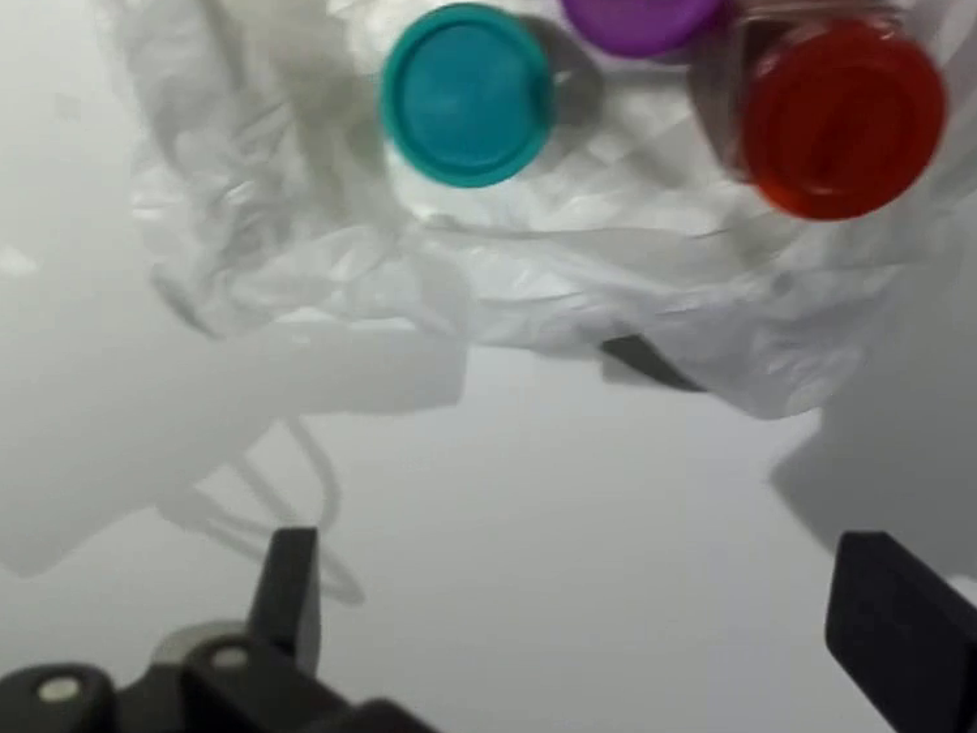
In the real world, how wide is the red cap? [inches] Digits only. 1.8
